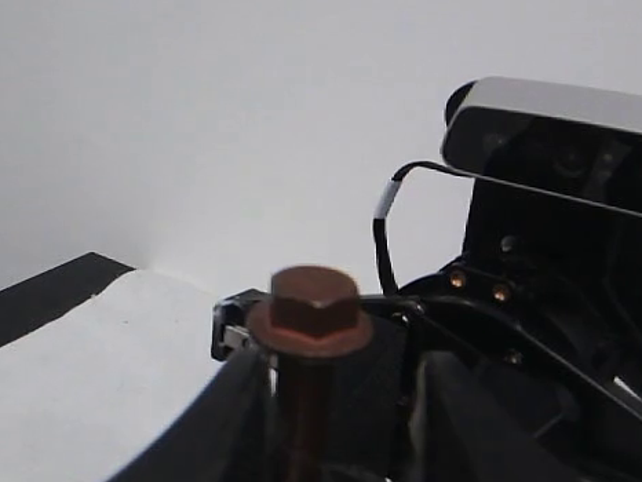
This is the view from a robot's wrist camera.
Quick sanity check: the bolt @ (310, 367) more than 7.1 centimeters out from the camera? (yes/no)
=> Yes
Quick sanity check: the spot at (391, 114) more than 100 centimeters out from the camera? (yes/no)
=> No
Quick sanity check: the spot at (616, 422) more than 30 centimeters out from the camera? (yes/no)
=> No
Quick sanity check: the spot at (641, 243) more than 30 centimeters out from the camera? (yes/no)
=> No
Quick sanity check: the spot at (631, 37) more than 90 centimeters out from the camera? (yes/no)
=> No
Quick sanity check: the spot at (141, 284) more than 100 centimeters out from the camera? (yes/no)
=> No
